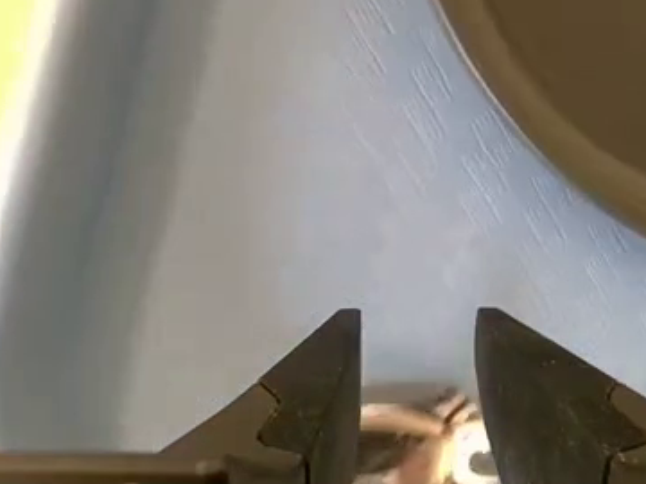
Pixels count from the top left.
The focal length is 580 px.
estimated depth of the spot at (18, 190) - 15.1 centimeters.
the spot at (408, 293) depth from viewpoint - 18.1 centimeters.
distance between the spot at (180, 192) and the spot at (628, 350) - 15.4 centimeters.
